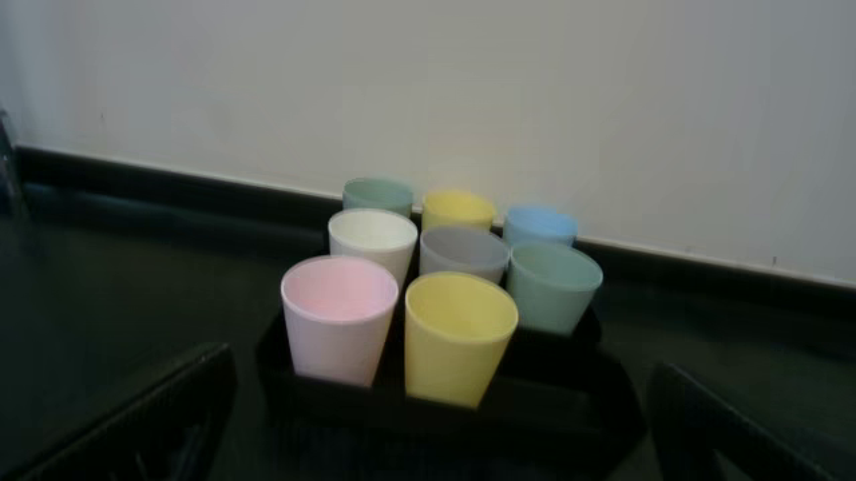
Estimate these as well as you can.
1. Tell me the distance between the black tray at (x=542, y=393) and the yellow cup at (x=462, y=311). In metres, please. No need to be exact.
0.10 metres
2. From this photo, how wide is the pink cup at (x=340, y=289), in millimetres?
65 millimetres
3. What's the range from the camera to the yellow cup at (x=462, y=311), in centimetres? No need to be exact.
33 centimetres
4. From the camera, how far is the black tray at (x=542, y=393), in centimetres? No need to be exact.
35 centimetres
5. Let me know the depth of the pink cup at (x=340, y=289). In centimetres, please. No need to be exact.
33 centimetres
